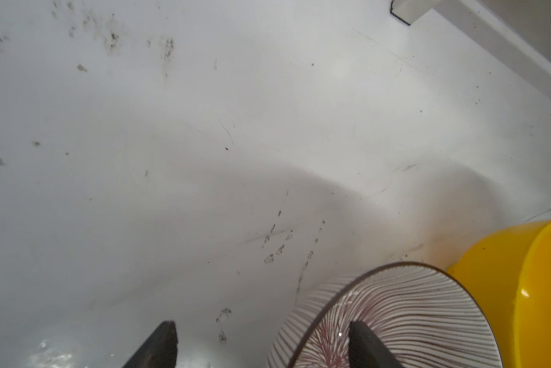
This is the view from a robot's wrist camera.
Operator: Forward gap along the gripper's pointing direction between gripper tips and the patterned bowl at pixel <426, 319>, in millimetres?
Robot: 30 mm ahead.
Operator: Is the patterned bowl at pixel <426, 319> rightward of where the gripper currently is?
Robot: yes
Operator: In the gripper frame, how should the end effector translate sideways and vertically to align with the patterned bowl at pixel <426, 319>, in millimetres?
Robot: It's 83 mm right and 29 mm down.
